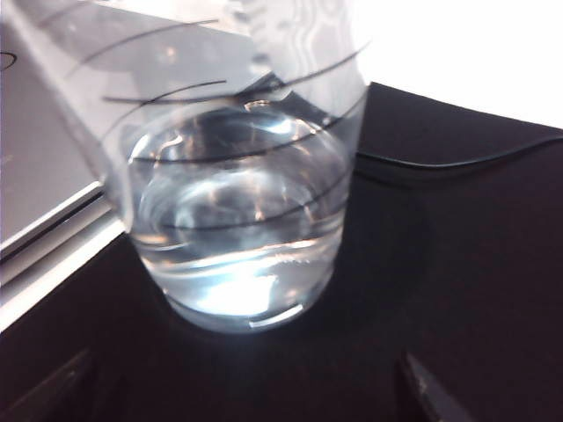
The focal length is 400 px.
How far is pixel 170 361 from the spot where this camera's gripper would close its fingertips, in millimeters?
38

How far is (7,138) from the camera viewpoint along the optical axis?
188mm

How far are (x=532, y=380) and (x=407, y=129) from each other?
131mm

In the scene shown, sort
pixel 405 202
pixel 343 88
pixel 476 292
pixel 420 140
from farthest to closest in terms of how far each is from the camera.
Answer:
pixel 343 88
pixel 420 140
pixel 405 202
pixel 476 292

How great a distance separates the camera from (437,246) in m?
0.149

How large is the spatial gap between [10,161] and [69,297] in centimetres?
7.5

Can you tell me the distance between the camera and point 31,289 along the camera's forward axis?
0.469ft

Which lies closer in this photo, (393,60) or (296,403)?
(296,403)

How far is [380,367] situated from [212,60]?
203mm

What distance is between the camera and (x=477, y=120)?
212 millimetres

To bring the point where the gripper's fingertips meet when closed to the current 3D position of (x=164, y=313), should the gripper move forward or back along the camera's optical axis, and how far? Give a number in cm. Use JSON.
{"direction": "forward", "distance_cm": 3.8}

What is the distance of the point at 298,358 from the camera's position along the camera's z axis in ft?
0.395

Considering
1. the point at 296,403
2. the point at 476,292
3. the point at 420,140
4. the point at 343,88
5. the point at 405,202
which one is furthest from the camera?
the point at 343,88

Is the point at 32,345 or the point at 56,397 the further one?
the point at 32,345

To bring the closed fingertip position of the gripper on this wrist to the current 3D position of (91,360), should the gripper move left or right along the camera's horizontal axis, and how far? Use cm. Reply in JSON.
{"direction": "left", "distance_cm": 3.5}

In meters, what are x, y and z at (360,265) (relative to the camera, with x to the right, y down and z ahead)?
(0.027, 0.020, 0.144)

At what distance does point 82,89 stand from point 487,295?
0.720 ft

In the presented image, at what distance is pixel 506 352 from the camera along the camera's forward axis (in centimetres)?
11.8

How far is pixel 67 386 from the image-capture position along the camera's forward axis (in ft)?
0.264

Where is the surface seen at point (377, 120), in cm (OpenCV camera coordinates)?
(4.9, -4.8, 21.6)

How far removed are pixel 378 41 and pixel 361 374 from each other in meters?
0.266

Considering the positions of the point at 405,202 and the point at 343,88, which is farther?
the point at 343,88

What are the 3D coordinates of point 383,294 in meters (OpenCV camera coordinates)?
(0.033, 0.029, 0.135)

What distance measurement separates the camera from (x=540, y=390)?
4.33 inches

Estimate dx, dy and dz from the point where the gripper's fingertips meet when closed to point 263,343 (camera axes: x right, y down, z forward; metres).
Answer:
(0.002, 0.004, 0.029)

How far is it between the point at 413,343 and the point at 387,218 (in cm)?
5.4

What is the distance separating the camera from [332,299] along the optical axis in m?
0.135
